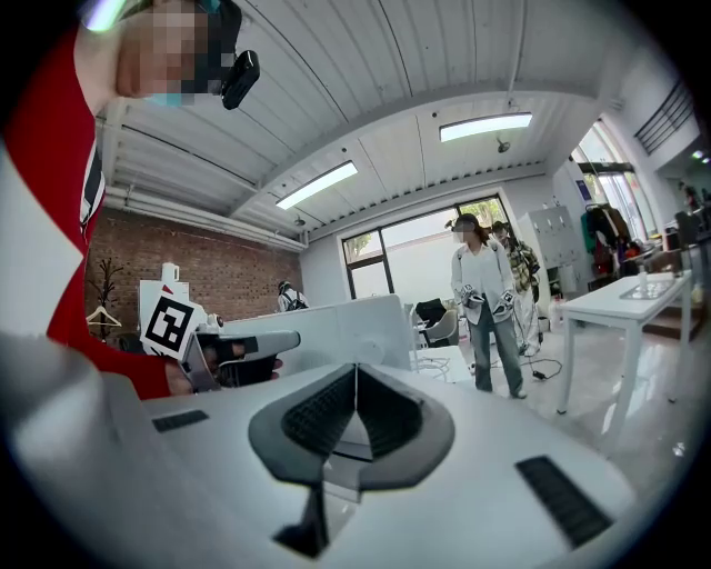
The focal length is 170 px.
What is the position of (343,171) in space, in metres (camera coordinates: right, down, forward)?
(-0.134, -1.290, 1.744)

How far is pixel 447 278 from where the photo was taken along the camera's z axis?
3.01m

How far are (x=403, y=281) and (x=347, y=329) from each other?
326.2 centimetres

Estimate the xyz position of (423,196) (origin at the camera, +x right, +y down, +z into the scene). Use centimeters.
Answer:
(131.3, -165.8, 288.3)

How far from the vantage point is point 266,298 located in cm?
299.3

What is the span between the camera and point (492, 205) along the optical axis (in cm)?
265.6

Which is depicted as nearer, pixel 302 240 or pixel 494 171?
pixel 494 171

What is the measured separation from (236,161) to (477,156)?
3.54 m

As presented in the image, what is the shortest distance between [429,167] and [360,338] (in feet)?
10.09

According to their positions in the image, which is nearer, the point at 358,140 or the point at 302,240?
the point at 358,140

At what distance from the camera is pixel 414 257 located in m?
3.28

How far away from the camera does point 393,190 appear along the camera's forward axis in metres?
2.85

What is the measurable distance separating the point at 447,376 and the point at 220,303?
2.92 meters

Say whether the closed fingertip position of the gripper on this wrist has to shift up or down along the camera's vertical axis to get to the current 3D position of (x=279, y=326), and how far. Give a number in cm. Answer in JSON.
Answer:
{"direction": "down", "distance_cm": 2.8}

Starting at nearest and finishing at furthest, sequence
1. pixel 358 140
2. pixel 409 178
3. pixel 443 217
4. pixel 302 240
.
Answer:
pixel 358 140 < pixel 409 178 < pixel 443 217 < pixel 302 240

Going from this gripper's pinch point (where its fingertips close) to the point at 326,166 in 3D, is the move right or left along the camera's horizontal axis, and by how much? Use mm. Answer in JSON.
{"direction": "left", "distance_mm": 396}

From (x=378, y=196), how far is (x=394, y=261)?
53.30 inches

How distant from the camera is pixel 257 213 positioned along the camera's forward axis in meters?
2.68

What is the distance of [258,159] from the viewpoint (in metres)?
1.63

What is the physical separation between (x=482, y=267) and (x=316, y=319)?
4.417ft

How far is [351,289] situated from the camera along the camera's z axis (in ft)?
12.34

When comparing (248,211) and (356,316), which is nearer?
(356,316)

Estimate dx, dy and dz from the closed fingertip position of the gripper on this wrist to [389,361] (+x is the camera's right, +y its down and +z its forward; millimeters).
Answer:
(52, 52, 101)

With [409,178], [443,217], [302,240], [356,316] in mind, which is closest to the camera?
[356,316]

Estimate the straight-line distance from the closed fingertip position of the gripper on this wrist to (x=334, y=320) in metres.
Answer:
0.14

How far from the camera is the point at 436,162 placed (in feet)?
7.16

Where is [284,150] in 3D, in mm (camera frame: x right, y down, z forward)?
(-845, -1584, 1621)
